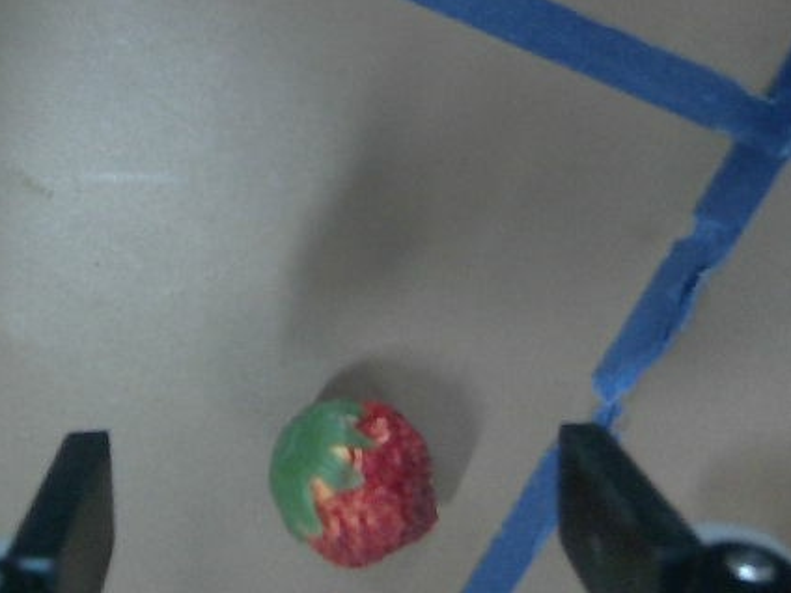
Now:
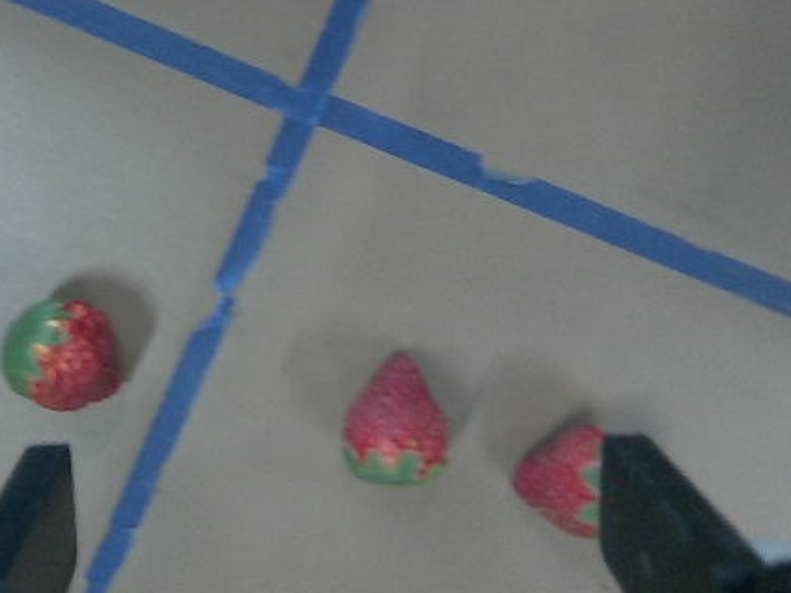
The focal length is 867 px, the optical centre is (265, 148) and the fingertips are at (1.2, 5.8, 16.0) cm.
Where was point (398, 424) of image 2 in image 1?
out of view
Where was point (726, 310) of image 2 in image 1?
out of view
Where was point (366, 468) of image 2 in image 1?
out of view
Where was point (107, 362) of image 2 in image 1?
[416, 516]
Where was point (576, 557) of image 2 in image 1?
out of view
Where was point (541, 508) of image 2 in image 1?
out of view
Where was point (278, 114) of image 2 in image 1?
[726, 137]
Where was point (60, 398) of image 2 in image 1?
[346, 556]
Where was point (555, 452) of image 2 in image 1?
out of view
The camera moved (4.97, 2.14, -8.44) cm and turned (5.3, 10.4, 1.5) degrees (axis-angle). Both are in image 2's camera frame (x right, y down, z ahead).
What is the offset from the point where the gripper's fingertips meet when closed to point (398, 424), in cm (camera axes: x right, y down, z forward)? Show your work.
In image 1: out of view, so can't triangulate
Estimated depth ≈ 24.0 cm
Right of the camera = (x - centre x) * depth / focal length = (398 - 265) * 24.0 / 867 = 3.7 cm
Down from the camera = (y - centre y) * depth / focal length = (424 - 148) * 24.0 / 867 = 7.6 cm
From the fingertips = (right, down, depth) - fingertips = (3.7, 7.6, 24.0) - (1.2, 5.8, 16.0) = (2.5, 1.8, 8.0) cm
Between the fingers? no
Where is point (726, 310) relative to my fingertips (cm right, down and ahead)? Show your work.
In image 1: out of view, so can't triangulate
Estimated depth ≈ 25.9 cm
Right of the camera = (x - centre x) * depth / focal length = (726 - 265) * 25.9 / 867 = 13.8 cm
Down from the camera = (y - centre y) * depth / focal length = (310 - 148) * 25.9 / 867 = 4.8 cm
From the fingertips = (right, down, depth) - fingertips = (13.8, 4.8, 25.9) - (1.2, 5.8, 16.0) = (12.6, -1.0, 9.9) cm
Between the fingers? no
